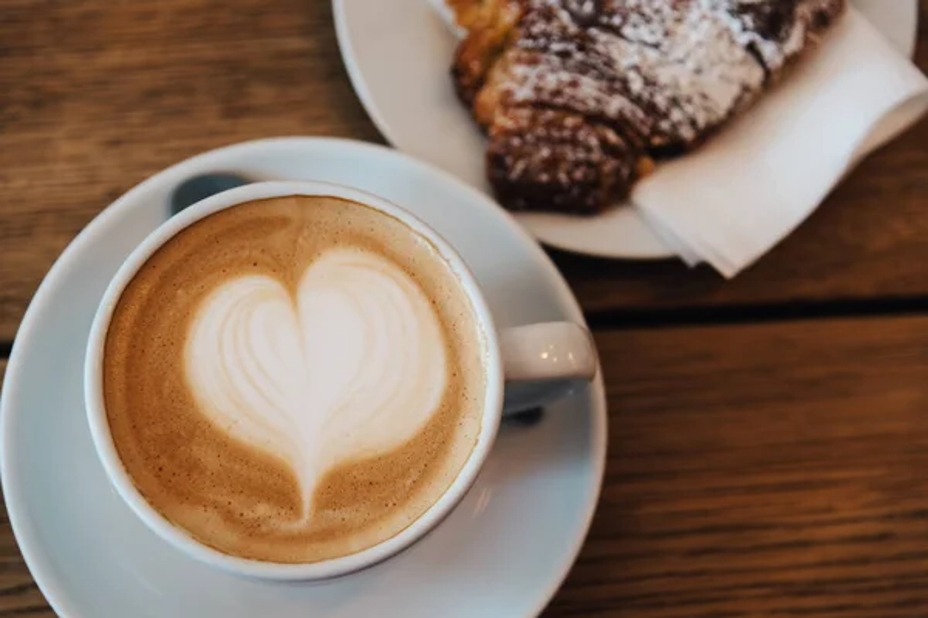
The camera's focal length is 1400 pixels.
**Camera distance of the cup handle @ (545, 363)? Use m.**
0.33 m

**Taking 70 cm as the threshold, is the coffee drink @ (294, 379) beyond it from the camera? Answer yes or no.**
no

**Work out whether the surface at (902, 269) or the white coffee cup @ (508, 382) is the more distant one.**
the surface at (902, 269)

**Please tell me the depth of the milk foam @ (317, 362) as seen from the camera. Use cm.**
34 cm

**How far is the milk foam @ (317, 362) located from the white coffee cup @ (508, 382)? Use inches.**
2 in

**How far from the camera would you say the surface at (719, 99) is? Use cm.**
41 cm

